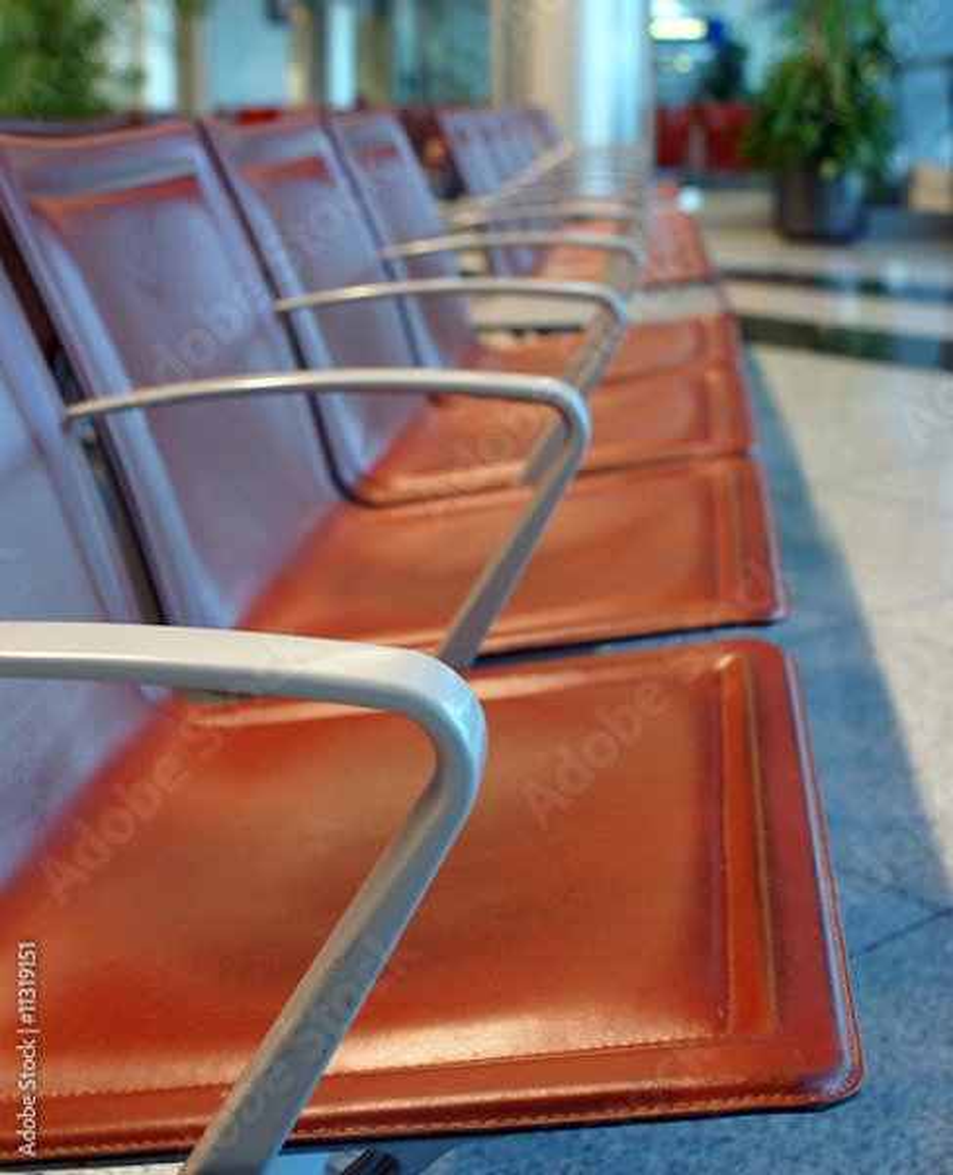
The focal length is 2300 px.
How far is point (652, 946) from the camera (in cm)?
149.0
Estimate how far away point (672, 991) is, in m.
1.455
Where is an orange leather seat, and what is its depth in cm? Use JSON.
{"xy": [382, 339], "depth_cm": 255.2}
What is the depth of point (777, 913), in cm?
150.5
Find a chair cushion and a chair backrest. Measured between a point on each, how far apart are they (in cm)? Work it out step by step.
Chair cushion: pixel (568, 572), depth ~ 200.3 cm
Chair backrest: pixel (314, 261), depth ~ 237.8 cm
Gap across the image ~ 40.7 cm
Depth gap = 237.8 - 200.3 = 37.5 cm
Straight-line distance = sqrt(gap across the image**2 + depth gap**2) = sqrt(40.7**2 + 37.5**2) = 55.3 cm
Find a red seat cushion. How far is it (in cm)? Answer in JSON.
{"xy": [521, 427], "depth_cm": 256.9}
